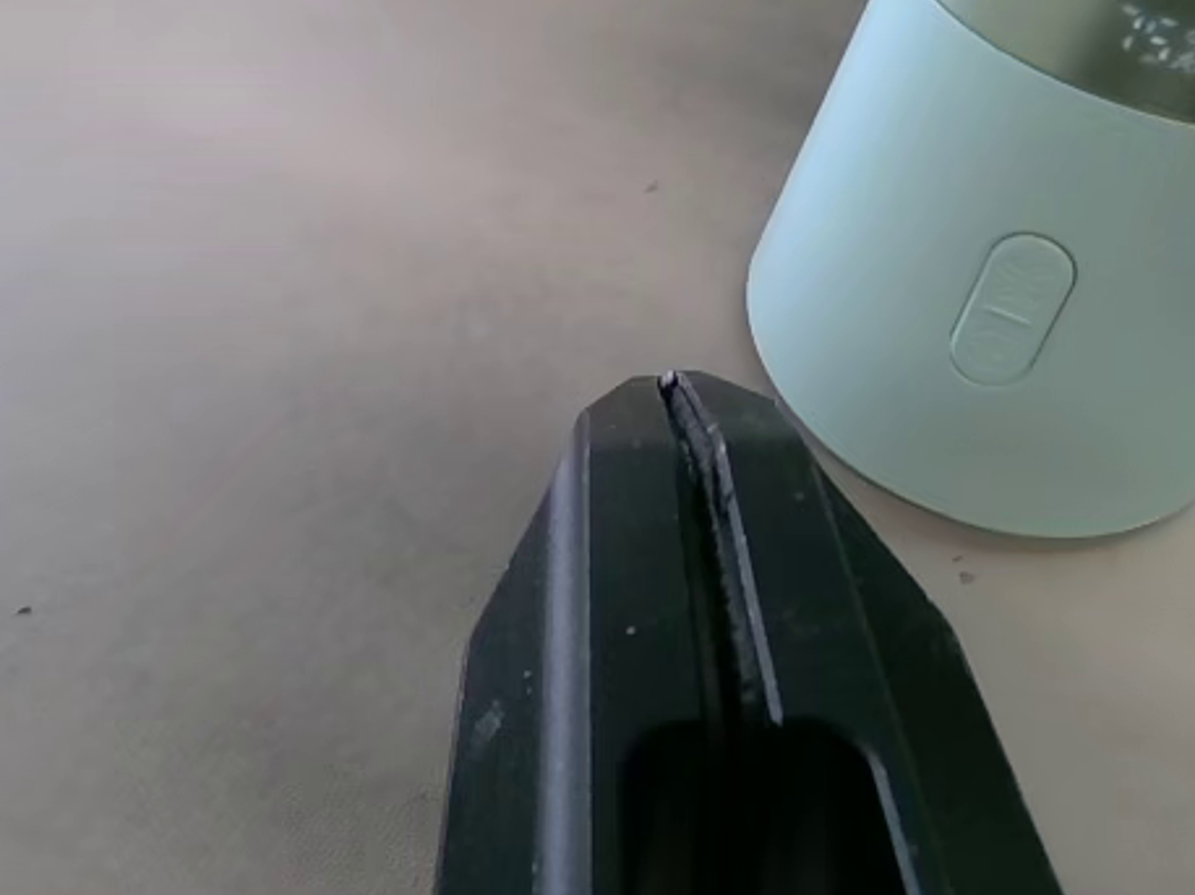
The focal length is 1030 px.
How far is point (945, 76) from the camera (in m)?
0.130
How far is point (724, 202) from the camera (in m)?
0.200
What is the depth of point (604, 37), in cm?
24.5
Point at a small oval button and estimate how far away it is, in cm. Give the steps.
Position in the image: (1013, 306)
Edges: (972, 290), (1049, 328)
Size in the image = √((1049 - 972)² + (328 - 290)²) = 86 px
True size ≈ 1.1 cm
Depth = focal length × true size / size in the image = 1030 × 1.1 / 86 = 13.2 cm
